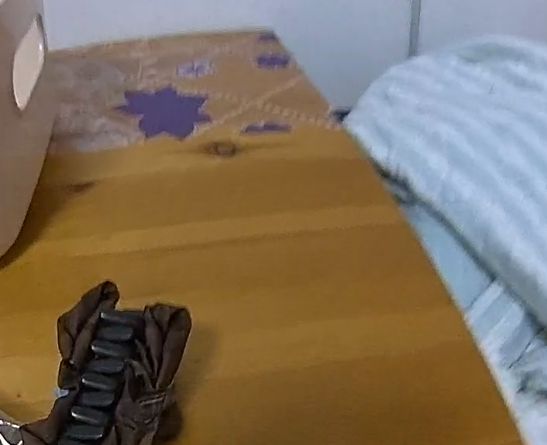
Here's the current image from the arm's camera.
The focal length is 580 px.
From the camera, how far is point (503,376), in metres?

Around 0.314 m.

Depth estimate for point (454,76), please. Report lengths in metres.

About 0.436 m.

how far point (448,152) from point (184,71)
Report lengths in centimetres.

It's about 20.6 cm.

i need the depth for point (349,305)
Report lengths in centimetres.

It's about 25.0 cm away.

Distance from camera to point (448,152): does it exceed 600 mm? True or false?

False

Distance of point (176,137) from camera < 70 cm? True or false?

True

